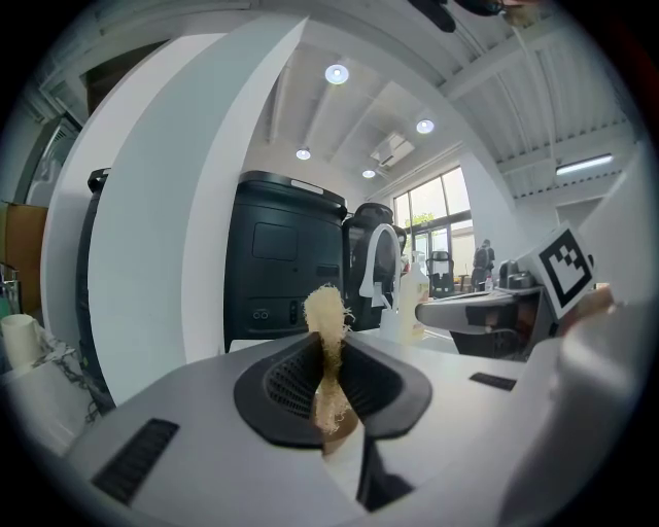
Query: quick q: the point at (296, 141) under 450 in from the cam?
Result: Yep
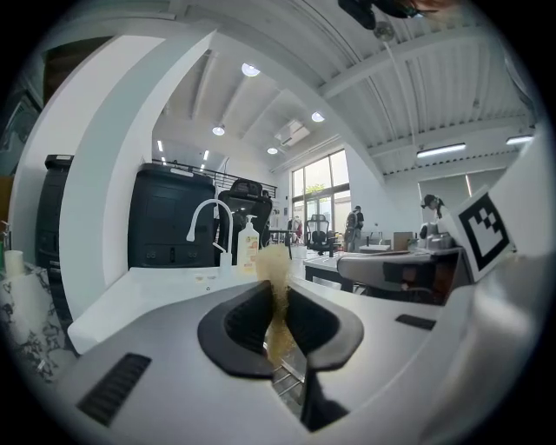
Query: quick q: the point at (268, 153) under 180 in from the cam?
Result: Nope
